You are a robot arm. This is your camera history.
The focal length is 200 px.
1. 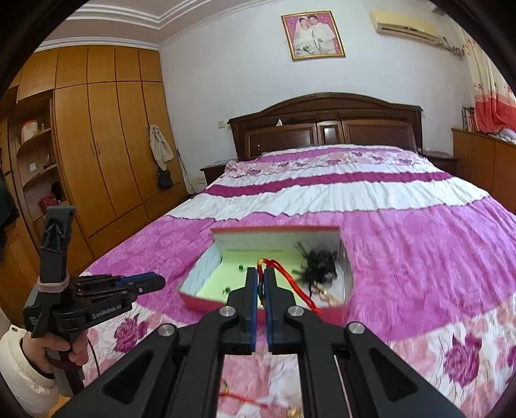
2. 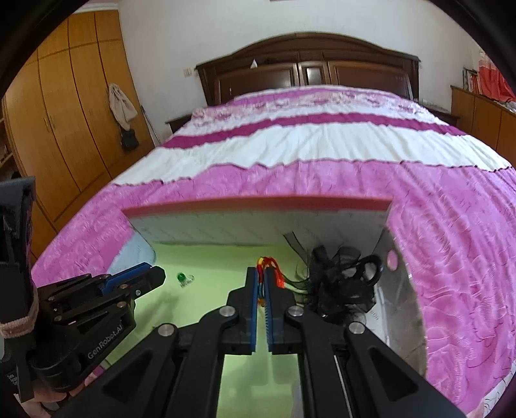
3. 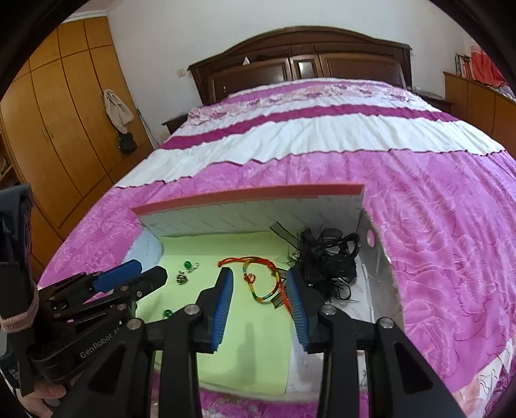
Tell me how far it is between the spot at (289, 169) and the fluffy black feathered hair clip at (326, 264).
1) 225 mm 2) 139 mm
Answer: 1
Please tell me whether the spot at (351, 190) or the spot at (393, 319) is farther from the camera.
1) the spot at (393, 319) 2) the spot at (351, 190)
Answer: 2
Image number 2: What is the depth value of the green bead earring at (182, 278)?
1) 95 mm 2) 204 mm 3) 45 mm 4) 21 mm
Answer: 2
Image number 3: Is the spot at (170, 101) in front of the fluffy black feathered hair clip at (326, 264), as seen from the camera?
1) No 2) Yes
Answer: 1
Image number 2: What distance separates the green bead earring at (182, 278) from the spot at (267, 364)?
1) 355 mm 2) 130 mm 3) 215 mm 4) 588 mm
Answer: 2
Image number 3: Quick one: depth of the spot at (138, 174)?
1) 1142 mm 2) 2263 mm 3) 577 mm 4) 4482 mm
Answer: 3
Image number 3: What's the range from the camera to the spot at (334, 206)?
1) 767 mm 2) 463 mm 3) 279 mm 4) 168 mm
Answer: 4
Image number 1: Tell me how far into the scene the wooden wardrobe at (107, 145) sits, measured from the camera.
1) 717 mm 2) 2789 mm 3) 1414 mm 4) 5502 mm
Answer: 3
